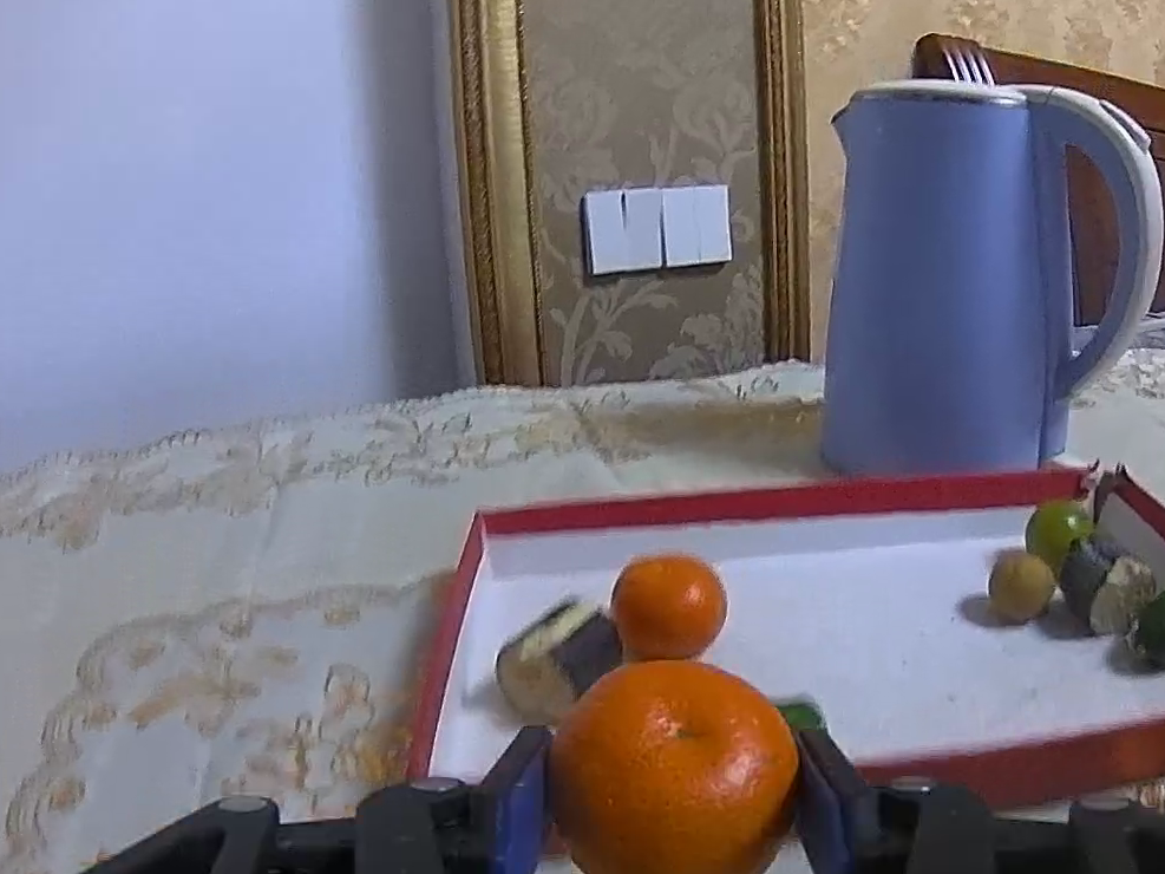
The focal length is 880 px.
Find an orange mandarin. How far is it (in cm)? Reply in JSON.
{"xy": [675, 784], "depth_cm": 12.7}
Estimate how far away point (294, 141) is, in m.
0.82
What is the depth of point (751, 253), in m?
1.01
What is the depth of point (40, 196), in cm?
70.6
